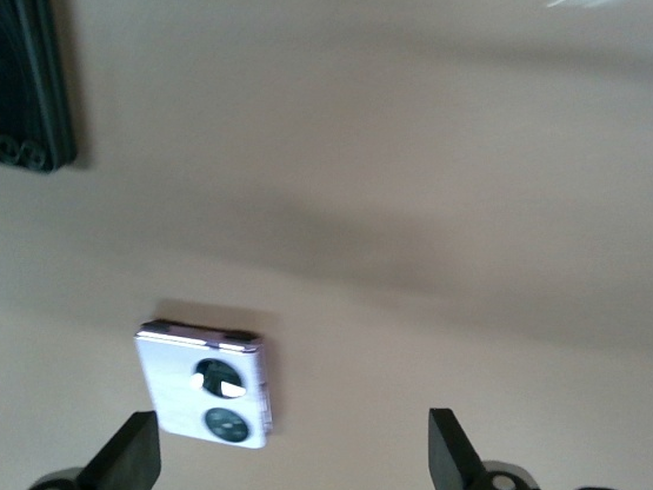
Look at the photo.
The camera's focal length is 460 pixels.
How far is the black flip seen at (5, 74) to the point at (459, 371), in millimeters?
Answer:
Best guess: 262 mm.
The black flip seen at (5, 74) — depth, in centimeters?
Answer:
Roughly 20.0 cm.
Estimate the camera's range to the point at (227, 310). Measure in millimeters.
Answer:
The camera is 260 mm from the point at (227, 310).
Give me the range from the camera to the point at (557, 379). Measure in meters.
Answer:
I'd estimate 0.234 m.
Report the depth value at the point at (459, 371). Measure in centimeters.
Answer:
Close to 24.5 cm.
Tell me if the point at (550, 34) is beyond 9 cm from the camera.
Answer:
yes
